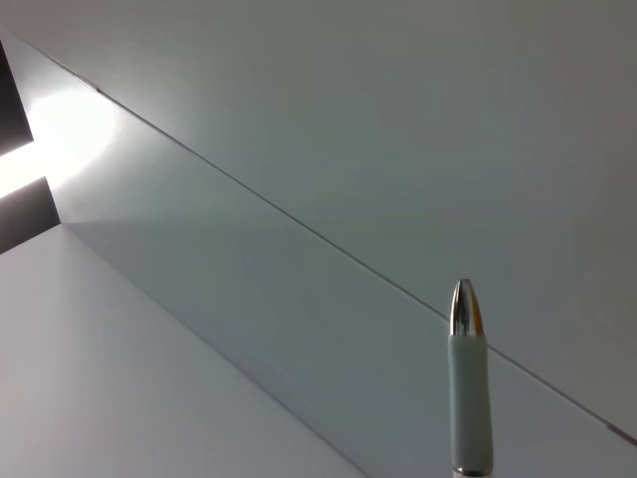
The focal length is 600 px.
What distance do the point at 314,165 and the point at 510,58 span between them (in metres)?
0.220

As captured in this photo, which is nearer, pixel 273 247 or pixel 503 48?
pixel 503 48

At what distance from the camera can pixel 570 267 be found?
0.433 metres

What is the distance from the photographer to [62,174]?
0.981 meters

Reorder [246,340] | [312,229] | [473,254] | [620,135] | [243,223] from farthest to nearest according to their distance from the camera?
1. [246,340]
2. [243,223]
3. [312,229]
4. [473,254]
5. [620,135]

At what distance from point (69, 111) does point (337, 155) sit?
1.587 feet

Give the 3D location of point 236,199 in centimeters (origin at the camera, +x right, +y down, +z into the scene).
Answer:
(-10.0, -4.6, 67.5)

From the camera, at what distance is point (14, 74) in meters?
0.882

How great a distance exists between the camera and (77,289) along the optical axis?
1020mm

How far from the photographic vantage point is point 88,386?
0.899 m

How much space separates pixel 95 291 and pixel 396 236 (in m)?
0.671

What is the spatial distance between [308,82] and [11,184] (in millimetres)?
1991

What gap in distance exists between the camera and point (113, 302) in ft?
3.321

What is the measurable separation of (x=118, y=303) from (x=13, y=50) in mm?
415

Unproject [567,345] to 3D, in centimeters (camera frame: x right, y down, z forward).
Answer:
(18.9, 8.2, 47.4)

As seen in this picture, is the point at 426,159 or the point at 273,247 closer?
the point at 426,159

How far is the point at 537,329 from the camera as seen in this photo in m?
0.485

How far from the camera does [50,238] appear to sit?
108.9 cm

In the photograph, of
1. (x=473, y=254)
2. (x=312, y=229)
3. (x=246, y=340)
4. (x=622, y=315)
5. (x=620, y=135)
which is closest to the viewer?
(x=620, y=135)

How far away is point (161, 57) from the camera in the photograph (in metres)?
0.618

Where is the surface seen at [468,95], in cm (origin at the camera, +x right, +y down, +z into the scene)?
(9.7, -9.9, 41.1)

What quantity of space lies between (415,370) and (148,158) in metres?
0.416

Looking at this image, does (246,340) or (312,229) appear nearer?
(312,229)
